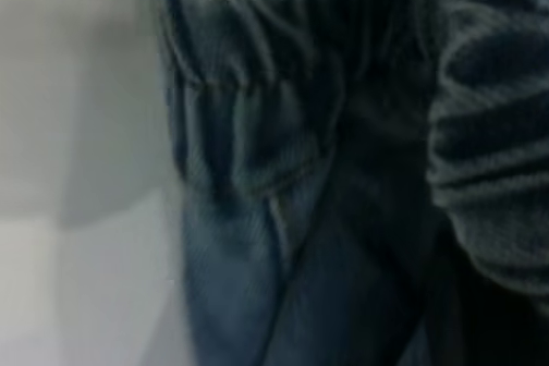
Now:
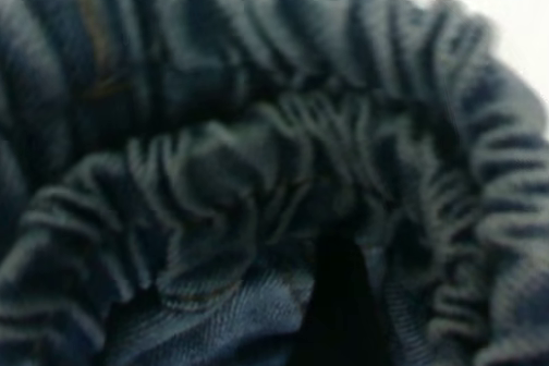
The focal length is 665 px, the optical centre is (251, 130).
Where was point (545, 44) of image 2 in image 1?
out of view
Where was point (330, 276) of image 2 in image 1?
on the gripper
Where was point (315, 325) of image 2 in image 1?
on the gripper
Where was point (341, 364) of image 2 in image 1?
on the gripper
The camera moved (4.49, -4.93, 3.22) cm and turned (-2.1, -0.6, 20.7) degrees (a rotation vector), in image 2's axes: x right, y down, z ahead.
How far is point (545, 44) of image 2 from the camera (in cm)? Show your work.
Same point in image 1: out of view, so can't triangulate
Estimated depth ≈ 22.9 cm
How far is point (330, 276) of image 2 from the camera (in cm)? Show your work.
Same point in image 1: it moves with the camera, so can't triangulate
Estimated depth ≈ 10.8 cm
